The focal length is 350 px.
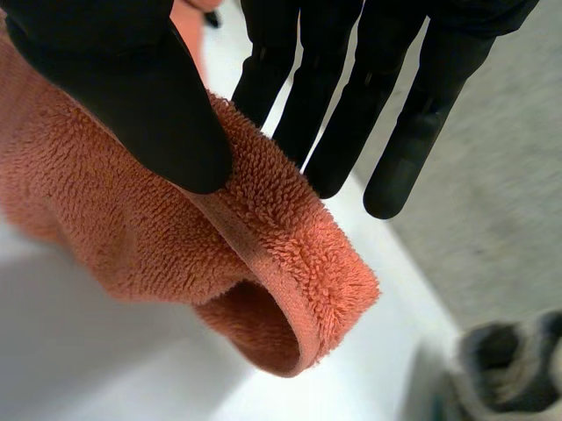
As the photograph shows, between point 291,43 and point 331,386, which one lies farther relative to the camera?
point 331,386

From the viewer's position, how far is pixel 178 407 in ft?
0.54

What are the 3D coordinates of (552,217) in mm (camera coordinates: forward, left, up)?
(543, -436, -15)

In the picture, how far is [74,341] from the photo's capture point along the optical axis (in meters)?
0.15

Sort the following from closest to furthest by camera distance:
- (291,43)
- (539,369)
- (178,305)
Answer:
1. (291,43)
2. (178,305)
3. (539,369)

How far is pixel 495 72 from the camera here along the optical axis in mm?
554

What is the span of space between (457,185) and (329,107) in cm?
27.8

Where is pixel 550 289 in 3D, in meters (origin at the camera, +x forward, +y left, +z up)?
(0.557, -0.442, -0.134)

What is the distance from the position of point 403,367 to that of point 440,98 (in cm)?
32.8

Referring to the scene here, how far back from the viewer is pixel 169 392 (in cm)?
16.5

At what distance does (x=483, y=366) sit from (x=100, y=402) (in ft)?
1.11

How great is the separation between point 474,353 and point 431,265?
315 millimetres

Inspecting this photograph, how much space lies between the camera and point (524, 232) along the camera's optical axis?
0.56 meters

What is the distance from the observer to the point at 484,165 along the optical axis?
57.7cm

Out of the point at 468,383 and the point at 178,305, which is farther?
the point at 468,383

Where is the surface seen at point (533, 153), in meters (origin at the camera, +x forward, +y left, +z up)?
(0.544, -0.406, 0.085)

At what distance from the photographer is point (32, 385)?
129 millimetres

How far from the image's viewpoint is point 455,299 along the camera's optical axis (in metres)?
0.62

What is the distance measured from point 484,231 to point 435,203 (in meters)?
0.09

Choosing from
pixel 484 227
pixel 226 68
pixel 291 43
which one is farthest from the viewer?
pixel 484 227

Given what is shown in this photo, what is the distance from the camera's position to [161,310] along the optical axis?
7.38 inches

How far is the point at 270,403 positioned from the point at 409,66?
0.60 metres

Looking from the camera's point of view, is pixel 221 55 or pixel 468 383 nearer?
pixel 468 383
